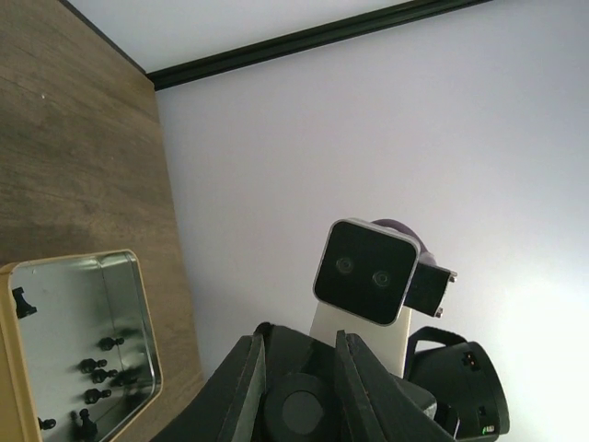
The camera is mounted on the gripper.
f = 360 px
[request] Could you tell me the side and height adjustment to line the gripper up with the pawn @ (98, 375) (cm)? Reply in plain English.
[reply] The in-plane displacement between the gripper axis and the pawn @ (98, 375) amounts to 23.0 cm to the left and 25.8 cm down.
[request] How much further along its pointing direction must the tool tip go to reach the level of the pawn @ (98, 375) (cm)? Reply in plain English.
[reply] Along where the gripper points, the separation between its tips and the pawn @ (98, 375) is 22.7 cm.
